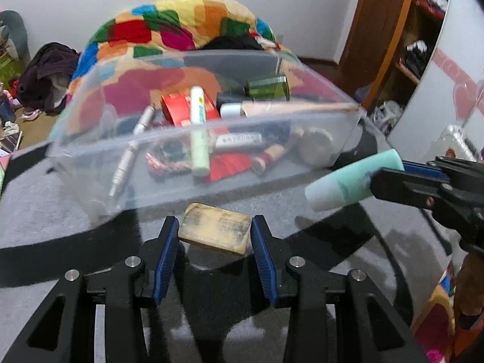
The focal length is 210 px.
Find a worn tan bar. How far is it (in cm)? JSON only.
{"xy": [216, 232], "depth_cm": 11.3}
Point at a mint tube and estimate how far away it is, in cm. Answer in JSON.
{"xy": [350, 183], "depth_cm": 11.0}
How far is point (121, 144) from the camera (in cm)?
11.0
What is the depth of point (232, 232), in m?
0.113
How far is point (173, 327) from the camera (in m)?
0.102
